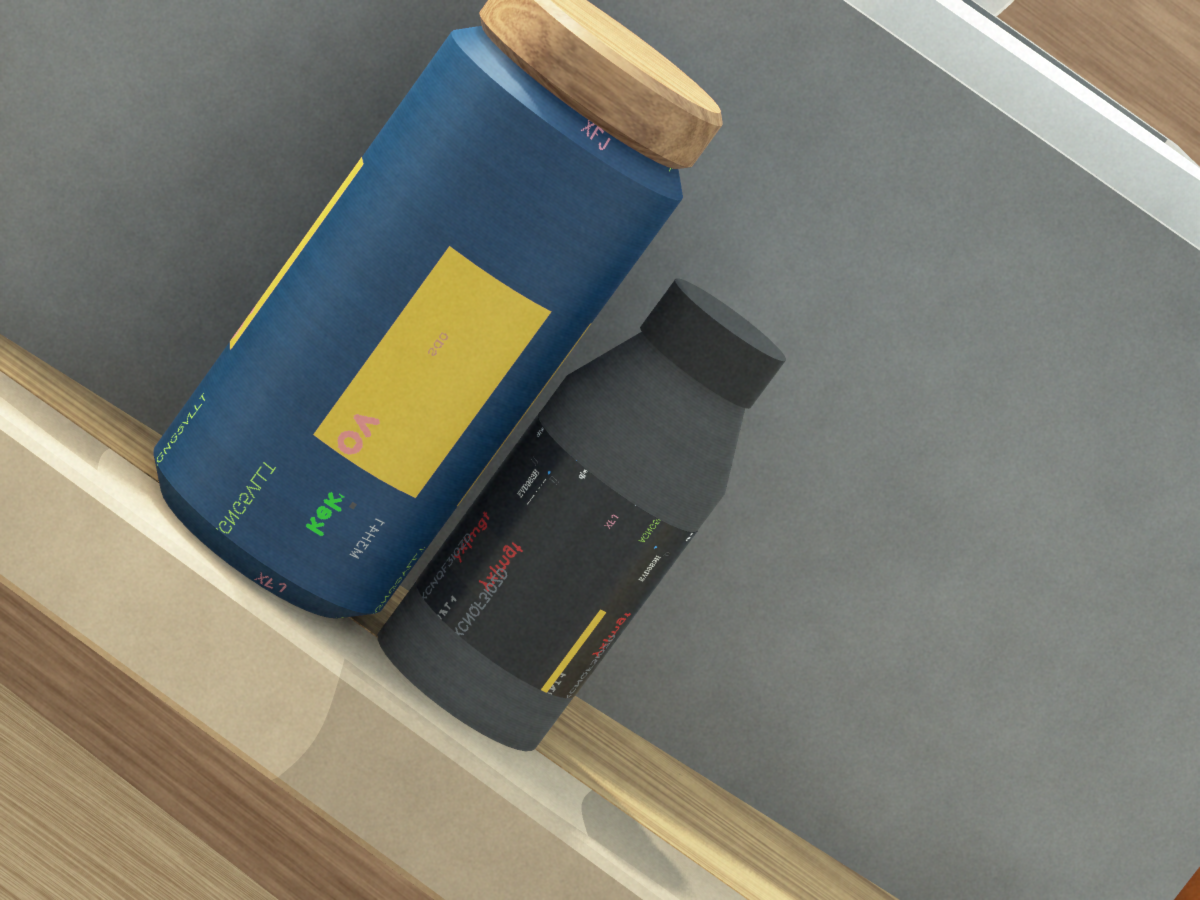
> How far off is the spot at (316, 243) from whoever took this picture, in millimetres?
1005
> What's the range from the camera to the jar near (433, 302), in millimetres?
988
> What's the range from the camera to the bottle near (582, 520), in millimetres?
1008
